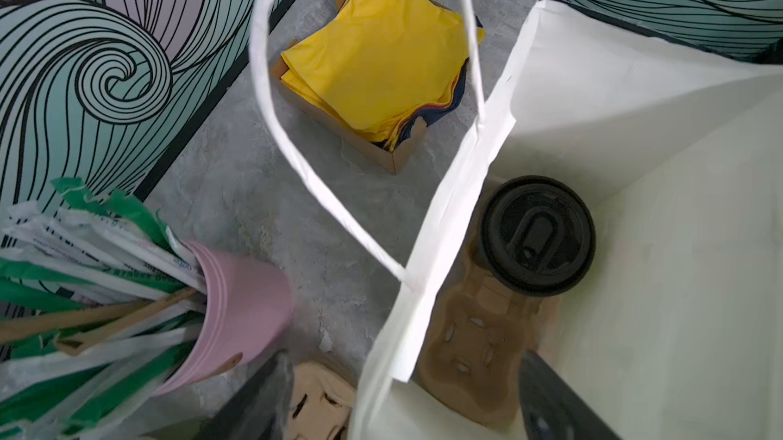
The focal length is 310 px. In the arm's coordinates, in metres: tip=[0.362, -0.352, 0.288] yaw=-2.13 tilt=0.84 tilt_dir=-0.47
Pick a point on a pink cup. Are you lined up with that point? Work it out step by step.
Pink cup: at (248, 315)
Going straight down, the gripper lands at: (409, 350)
Gap right in the picture ≈ -0.149 m
Gap up in the picture ≈ 0.012 m
Picture right, in the arm's axes = (cos(yaw), sin(yaw)) = (cos(-2.13), sin(-2.13)) = (-0.531, -0.848)
Picture up, in the arm's axes = (-sin(yaw), cos(yaw)) = (0.848, -0.531)
Move = gap right × picture right + gap up × picture up = -0.149 × (-0.531, -0.848) + 0.012 × (0.848, -0.531) = (0.089, 0.120) m
Target = tip + move = (0.362, -0.352) + (0.089, 0.120) = (0.451, -0.232) m
Length of the move = √(0.089² + 0.120²) = 0.149 m
Lined up (within 0.02 m)? 0.149 ≥ 0.02, so no
